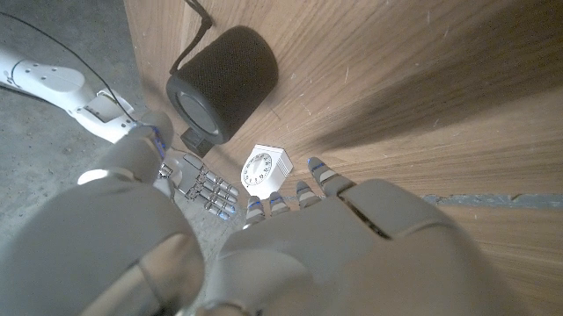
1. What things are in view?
Robot hands, a white robot arm, a dark cylindrical speaker, a small white object with a round dial, a wooden surface and a grey floor.
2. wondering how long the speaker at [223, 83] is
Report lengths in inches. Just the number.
4.8
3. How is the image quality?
Slightly hazy and soft
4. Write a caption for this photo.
Robot hands reach around a small white dial-faced object on a wooden table.
